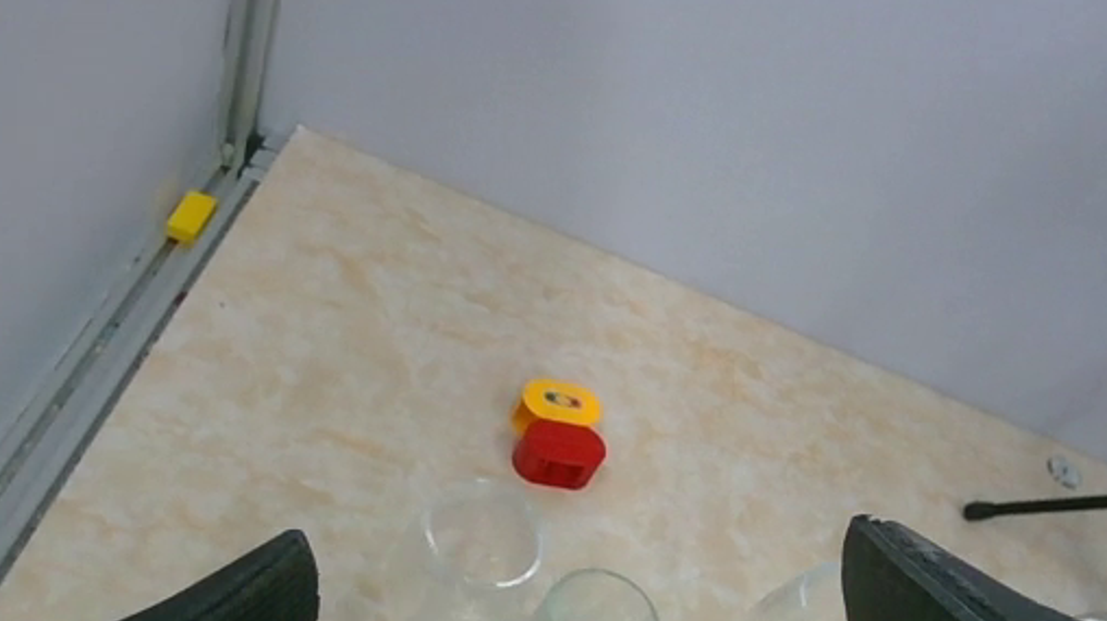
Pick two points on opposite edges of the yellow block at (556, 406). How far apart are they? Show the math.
Physical span: about 6.6 cm
Edges: (517, 406), (600, 406)
Span in the image = 600 - 517 = 83 px
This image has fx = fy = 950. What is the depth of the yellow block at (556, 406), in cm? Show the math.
Distance = focal length * physical span / span in the image = 950 * 6.6 / 83 = 75.5 cm
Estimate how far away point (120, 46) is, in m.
0.564
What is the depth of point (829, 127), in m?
0.802
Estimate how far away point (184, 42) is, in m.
0.668
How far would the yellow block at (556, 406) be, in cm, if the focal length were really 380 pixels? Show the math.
Distance = focal length * physical span / span in the image = 380 * 6.6 / 83 = 30.2 cm
